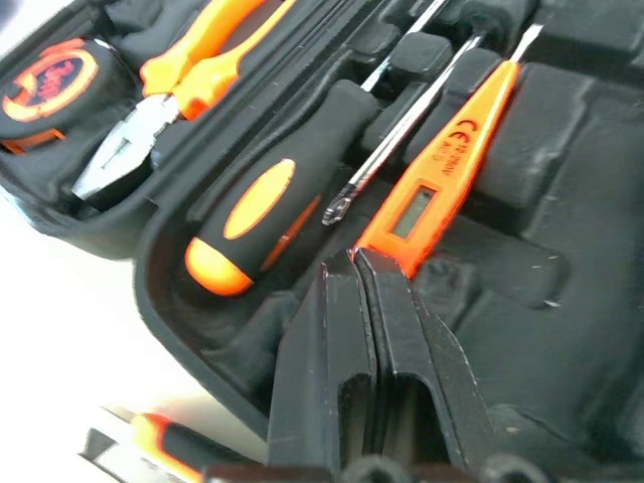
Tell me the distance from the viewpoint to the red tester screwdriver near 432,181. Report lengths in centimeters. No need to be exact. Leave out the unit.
11
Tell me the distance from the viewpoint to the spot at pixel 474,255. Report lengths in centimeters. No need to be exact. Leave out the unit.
12
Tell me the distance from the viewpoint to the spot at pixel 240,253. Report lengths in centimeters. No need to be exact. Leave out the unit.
11
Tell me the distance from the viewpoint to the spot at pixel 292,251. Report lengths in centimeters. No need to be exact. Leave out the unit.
12
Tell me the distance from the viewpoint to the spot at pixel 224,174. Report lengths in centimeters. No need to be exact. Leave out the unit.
13
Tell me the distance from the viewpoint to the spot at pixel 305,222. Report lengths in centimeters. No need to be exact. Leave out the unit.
13
